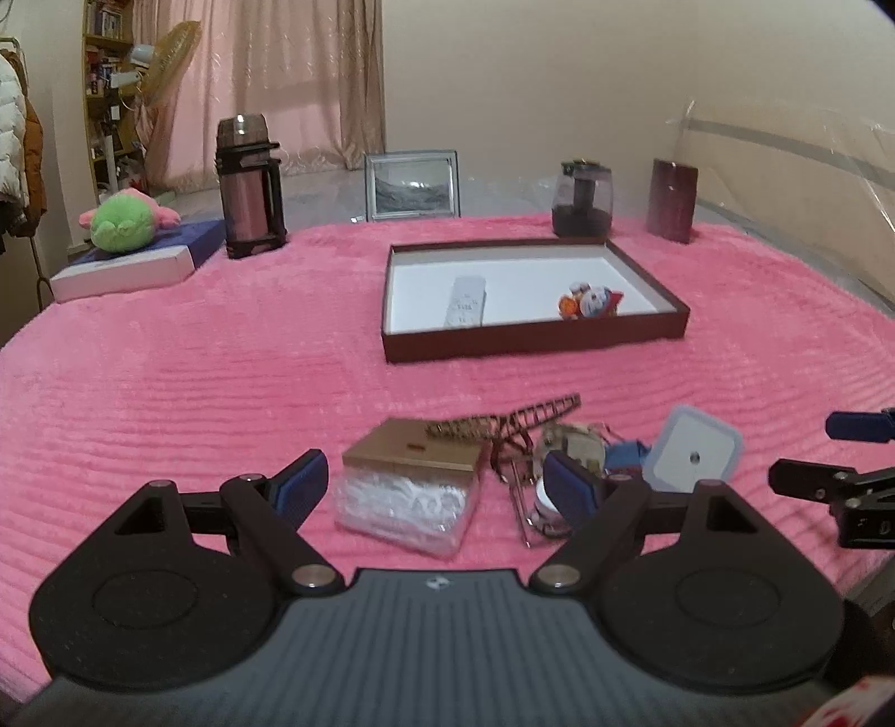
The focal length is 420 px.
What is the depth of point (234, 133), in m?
0.629
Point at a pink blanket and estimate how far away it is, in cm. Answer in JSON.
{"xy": [196, 379], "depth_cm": 39.0}
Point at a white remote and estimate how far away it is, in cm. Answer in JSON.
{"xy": [464, 302], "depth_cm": 48.3}
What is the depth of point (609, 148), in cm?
141.5
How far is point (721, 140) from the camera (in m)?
1.174
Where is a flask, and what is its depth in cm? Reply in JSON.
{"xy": [249, 187], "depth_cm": 68.8}
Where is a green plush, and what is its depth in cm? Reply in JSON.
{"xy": [126, 222], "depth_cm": 61.6}
